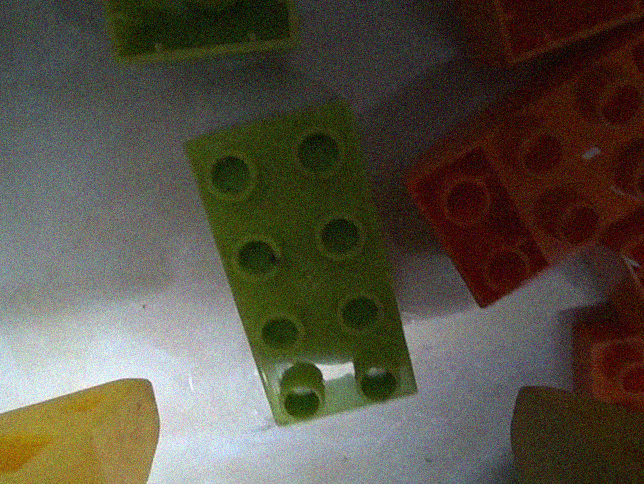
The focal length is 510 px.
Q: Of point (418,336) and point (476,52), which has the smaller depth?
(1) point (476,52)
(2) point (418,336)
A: 1
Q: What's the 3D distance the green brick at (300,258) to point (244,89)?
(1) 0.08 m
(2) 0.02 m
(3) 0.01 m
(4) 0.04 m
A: 4
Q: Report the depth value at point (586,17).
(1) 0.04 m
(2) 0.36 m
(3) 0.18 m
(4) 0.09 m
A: 4
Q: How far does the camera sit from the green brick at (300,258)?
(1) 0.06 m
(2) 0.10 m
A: 2
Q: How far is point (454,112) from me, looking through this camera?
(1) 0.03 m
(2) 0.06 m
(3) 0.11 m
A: 3
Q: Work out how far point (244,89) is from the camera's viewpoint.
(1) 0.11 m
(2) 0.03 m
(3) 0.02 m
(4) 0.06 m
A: 1
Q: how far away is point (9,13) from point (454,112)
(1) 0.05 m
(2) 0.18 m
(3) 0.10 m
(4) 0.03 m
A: 3
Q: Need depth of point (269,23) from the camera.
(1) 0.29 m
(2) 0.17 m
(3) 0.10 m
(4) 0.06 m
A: 3
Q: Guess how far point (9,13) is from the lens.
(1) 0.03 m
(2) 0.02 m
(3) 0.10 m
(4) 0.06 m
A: 3
